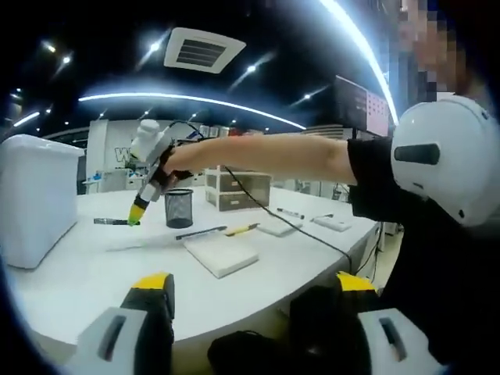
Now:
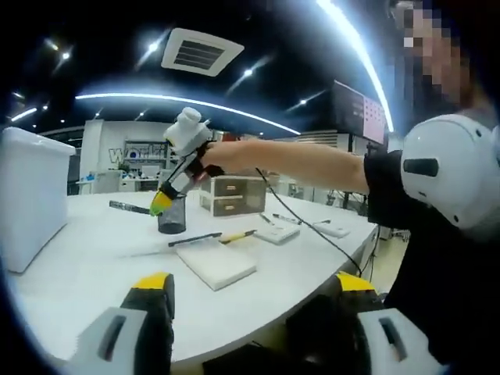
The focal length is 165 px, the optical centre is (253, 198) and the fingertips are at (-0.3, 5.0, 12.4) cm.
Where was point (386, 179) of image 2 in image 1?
[373, 169]
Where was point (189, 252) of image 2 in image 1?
[195, 244]
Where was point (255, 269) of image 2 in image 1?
[257, 258]
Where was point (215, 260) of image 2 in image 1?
[219, 251]
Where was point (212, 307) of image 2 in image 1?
[215, 293]
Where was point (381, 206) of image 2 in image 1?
[369, 199]
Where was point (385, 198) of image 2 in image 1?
[374, 190]
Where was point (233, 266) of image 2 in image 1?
[237, 257]
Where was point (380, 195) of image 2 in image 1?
[367, 187]
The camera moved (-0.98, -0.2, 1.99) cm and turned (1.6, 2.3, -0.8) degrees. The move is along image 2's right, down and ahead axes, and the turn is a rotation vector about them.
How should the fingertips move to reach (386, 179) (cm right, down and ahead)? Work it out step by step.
In image 1: (373, 169)
Lens distortion: too large to triangulate
Depth ≈ 20.8 cm
Right of the camera ≈ 22.2 cm
Down from the camera ≈ -3.2 cm
From the fingertips = (right, down, depth) - fingertips = (22.2, -3.2, 20.8) - (-0.3, 5.0, 12.4) = (22.5, -8.2, 8.4) cm
Between the fingers? no
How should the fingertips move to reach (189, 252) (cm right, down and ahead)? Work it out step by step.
In image 1: (195, 244)
Lens distortion: small
Corrected for the turn = (195, 244) rotated by (-1.6, -2.3, 0.8) degrees = (186, 249)
Disparity in x = 186 - 189 = -3 px, too small to triangulate
Depth ≈ 27.3 cm
Right of the camera ≈ -11.6 cm
Down from the camera ≈ 9.8 cm
From the fingertips = (right, down, depth) - fingertips = (-11.6, 9.8, 27.3) - (-0.3, 5.0, 12.4) = (-11.3, 4.8, 14.9) cm
Between the fingers? no
